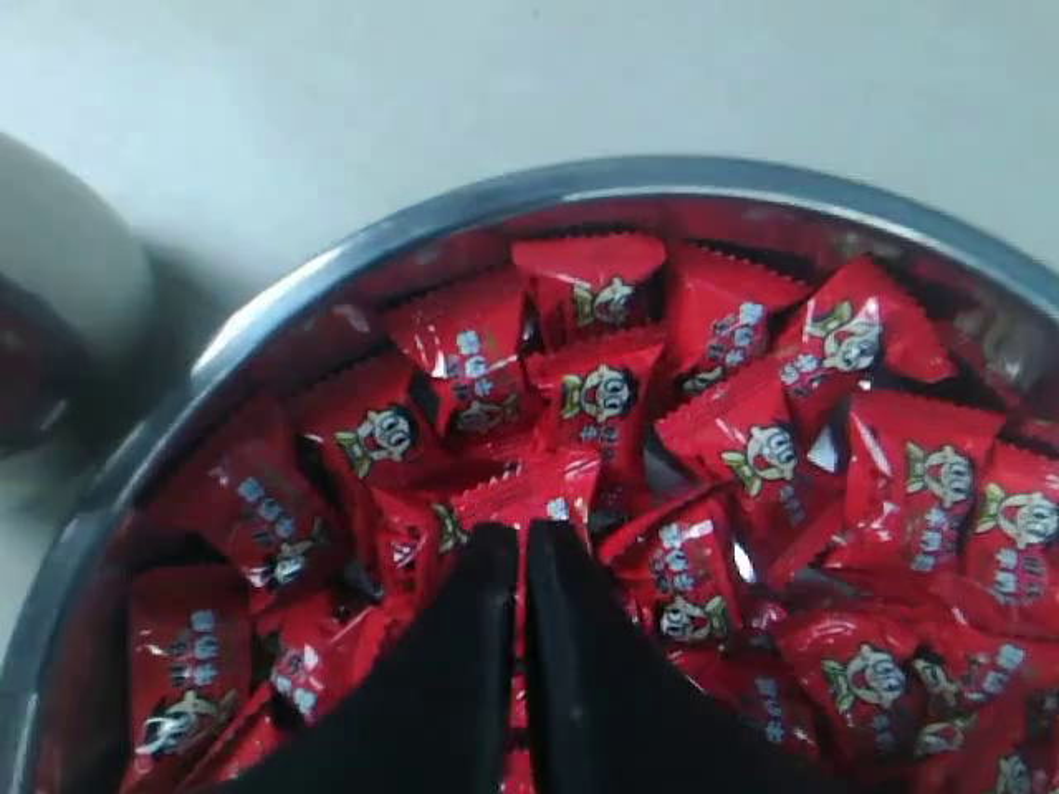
Q1. Horizontally speaking, does the bowl located at column 800, row 219 need to move left or right to be in the middle of the image?
A1. Left.

Q2. Estimate the width of the red candy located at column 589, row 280: is it above 4.7 cm? Return a boolean.
A2. False

Q3. Which way, left or right, should the bowl located at column 800, row 219 be dragged across the image to reach the red candy?
A3. Left.

